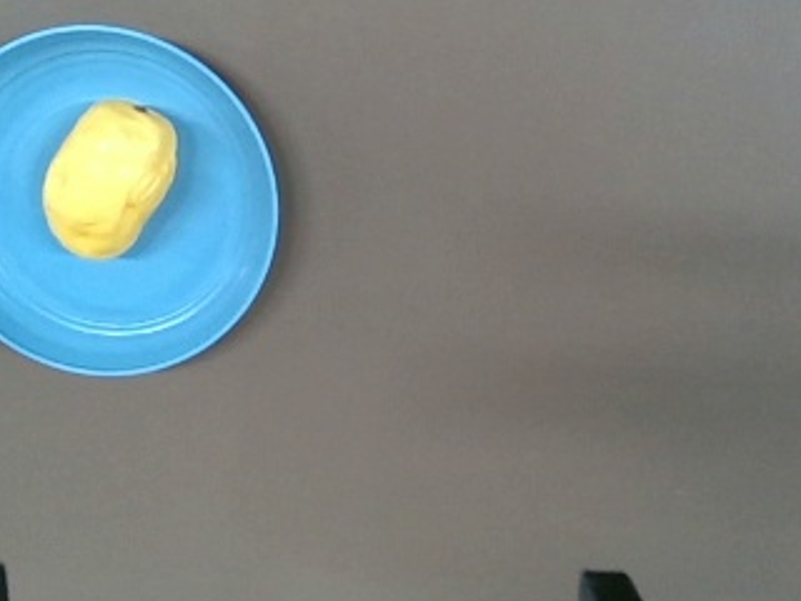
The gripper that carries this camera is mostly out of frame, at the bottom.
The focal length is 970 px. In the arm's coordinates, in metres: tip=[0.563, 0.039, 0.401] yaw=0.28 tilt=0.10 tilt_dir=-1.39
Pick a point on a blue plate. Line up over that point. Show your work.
Blue plate: at (136, 314)
Where the gripper would land: (347, 188)
Offset right in the picture ≈ -0.125 m
Offset up in the picture ≈ -0.073 m
Picture right, in the arm's axes = (cos(yaw), sin(yaw)) = (cos(0.28), sin(0.28)) = (0.961, 0.276)
Picture up, in the arm's axes = (-sin(yaw), cos(yaw)) = (-0.276, 0.961)
Move = offset right × picture right + offset up × picture up = -0.125 × (0.961, 0.276) + (-0.073) × (-0.276, 0.961) = (-0.100, -0.105) m
New position = tip + move = (0.563, 0.039) + (-0.100, -0.105) = (0.463, -0.066) m
Length of the move = √((-0.100)² + (-0.105)²) = 0.145 m
Lined up to begin with (within 0.02 m)? 0.145 ≥ 0.02, so no
